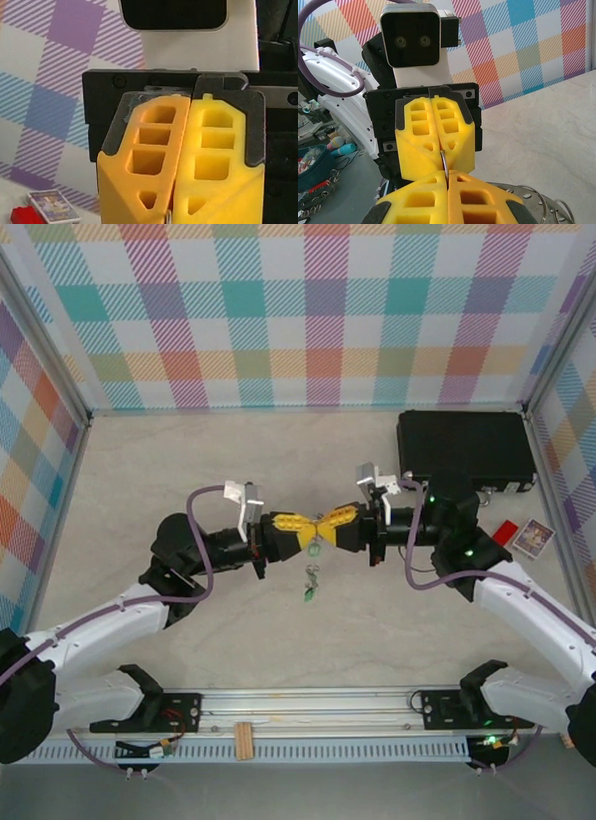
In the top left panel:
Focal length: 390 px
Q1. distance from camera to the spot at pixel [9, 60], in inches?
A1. 29.2

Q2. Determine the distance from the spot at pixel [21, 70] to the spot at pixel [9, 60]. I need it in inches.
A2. 1.1

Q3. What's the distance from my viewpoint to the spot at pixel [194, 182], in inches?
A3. 4.1

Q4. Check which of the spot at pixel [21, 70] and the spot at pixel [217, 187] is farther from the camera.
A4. spot at pixel [21, 70]

